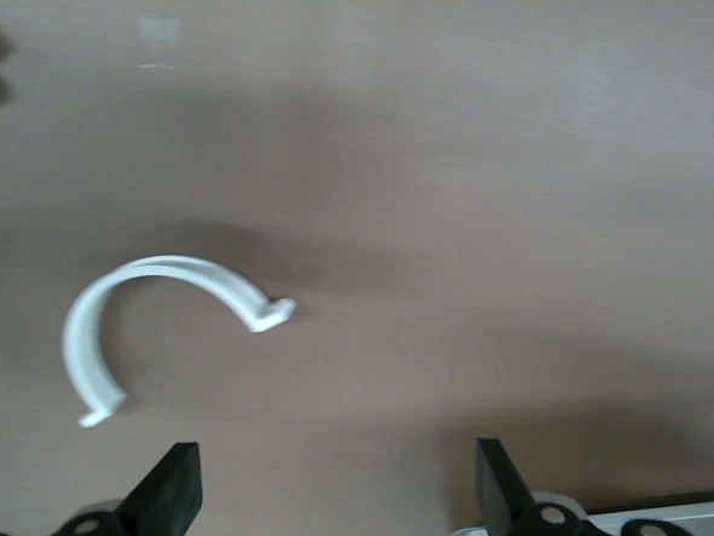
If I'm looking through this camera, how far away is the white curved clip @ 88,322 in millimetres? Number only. 359
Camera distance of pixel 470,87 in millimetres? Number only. 294
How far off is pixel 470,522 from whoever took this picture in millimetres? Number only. 423
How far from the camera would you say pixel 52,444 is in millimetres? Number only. 418
